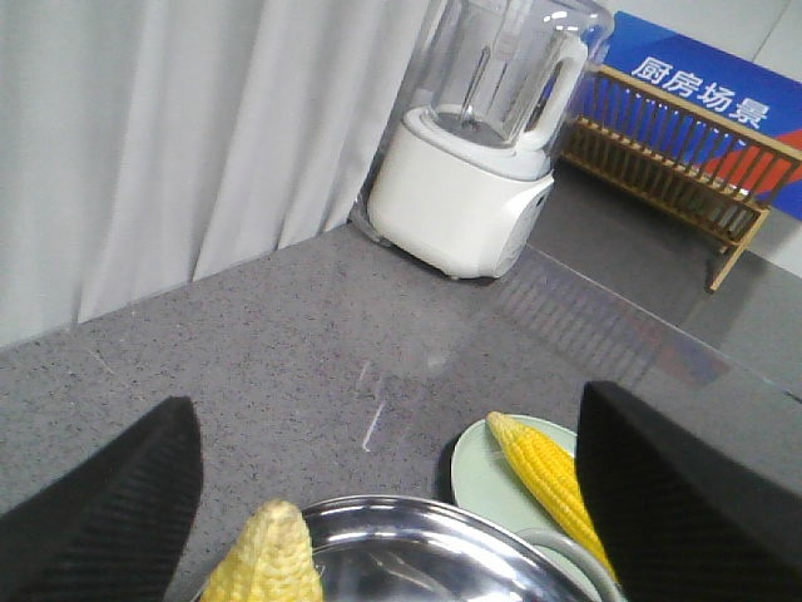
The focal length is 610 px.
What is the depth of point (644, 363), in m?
0.817
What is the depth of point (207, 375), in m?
0.554
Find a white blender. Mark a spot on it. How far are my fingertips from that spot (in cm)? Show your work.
Where the fingertips would meet: pixel (385, 435), depth ≈ 12.0 cm
White blender: pixel (464, 182), depth ≈ 74.5 cm
Forward = object depth − fingertip depth = 74.5 − 12.0 = 62.5 cm
Right of the fingertips ≈ 9.7 cm
Down from the fingertips ≈ -15.1 cm
Straight-line distance = √(forward² + right² + down²) = √(62.5² + 9.7² + (-15.1)²) = 65.0 cm
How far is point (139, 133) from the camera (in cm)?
47.3
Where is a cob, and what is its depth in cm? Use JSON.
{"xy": [268, 567], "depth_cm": 19.0}
